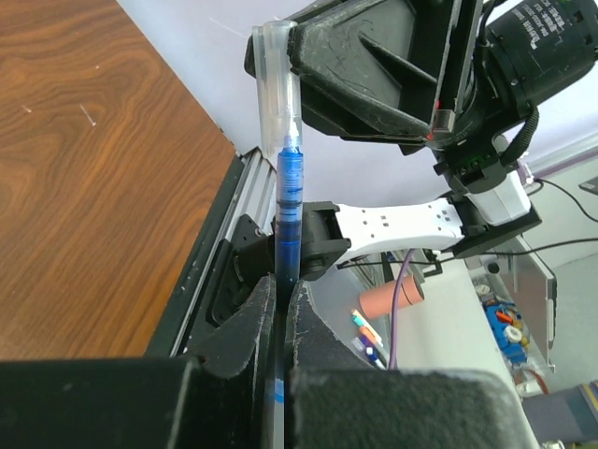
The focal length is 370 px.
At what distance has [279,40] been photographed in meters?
0.115

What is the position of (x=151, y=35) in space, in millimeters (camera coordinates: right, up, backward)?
(-249, 313, -586)

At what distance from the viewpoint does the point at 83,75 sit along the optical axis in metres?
0.397

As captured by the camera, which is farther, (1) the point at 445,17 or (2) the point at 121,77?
(2) the point at 121,77

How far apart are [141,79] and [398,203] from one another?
527mm

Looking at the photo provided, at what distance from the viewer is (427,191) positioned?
74.9 centimetres

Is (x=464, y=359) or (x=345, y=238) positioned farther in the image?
(x=464, y=359)

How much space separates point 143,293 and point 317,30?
1.015 feet

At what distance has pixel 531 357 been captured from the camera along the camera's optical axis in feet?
7.495

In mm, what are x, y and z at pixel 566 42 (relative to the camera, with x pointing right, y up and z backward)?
(154, 109, -212)

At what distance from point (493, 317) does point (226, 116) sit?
8.210 feet

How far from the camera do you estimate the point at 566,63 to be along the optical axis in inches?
8.63

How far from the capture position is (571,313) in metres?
2.406

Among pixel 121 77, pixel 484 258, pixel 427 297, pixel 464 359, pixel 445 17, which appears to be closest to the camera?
pixel 445 17

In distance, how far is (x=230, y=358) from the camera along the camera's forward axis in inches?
2.85

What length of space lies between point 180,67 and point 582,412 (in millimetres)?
2303

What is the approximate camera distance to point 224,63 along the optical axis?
608 millimetres
